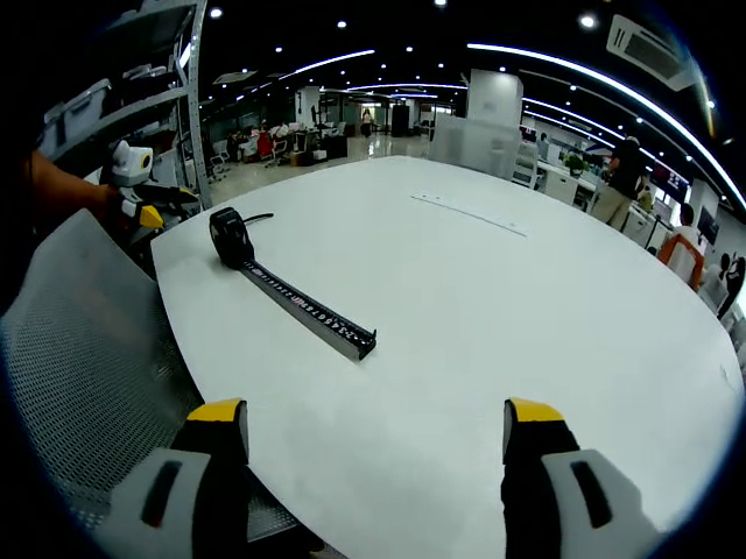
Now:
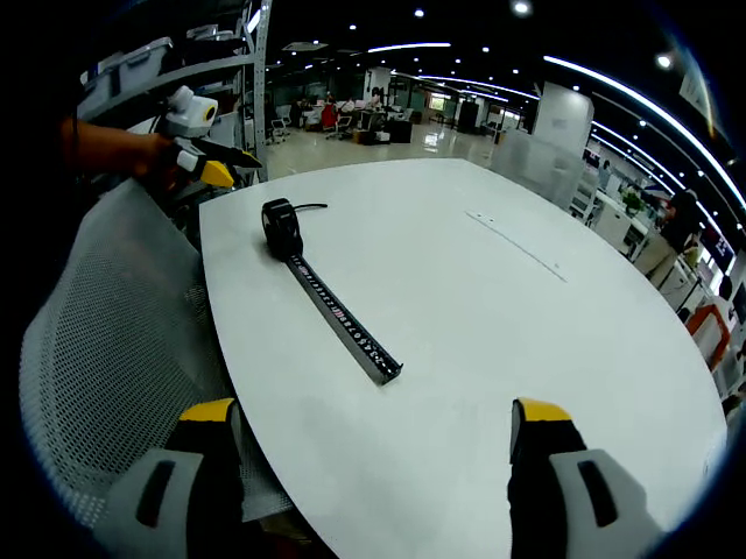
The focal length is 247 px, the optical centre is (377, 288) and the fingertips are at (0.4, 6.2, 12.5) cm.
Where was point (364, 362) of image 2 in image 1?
[335, 342]
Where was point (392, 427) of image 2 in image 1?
[380, 403]
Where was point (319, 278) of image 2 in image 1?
[274, 275]
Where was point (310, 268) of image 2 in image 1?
[264, 268]
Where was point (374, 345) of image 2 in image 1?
[342, 321]
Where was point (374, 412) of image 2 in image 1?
[356, 393]
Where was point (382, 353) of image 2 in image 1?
[352, 327]
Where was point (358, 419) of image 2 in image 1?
[341, 404]
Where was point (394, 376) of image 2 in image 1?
[370, 347]
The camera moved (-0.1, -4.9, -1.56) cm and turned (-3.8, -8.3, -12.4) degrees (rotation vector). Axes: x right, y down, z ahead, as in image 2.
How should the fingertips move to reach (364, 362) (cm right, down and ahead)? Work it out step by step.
Same point in image 1: (335, 342)
Lens distortion: small
Without the rotation = (335, 342) rotated by (3.8, 8.3, 12.4) degrees = (363, 318)
Parallax in y = 318 − 362 = -44 px
Pixels from centre = 318 − 288 = 30 px
Depth = (focal length × move down − pixels from centre × move ahead) / parallax = (247 × (-4.9) − 30 × (-1.56)) / (-44) = (-1210.3 − (-46.8)) / (-44) = -1163.5 / (-44) = 26.4 cm
Right of the camera ≈ -1.4 cm
Down from the camera ≈ 8.3 cm
Offset = (right, down, depth) − fingertips = (-1.4, 8.3, 26.4) − (0.4, 6.2, 12.5) = (-1.8, 2.1, 13.9) cm
Between the fingers? no
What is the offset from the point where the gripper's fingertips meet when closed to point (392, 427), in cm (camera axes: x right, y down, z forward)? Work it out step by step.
Same point in image 1: (380, 403)
Lens distortion: too large to triangulate
Estimated depth ≈ 21.3 cm
Right of the camera ≈ 1.5 cm
Down from the camera ≈ 13.7 cm
Offset = (right, down, depth) − fingertips = (1.5, 13.7, 21.3) − (0.4, 6.2, 12.5) = (1.1, 7.5, 8.8) cm
Between the fingers? no
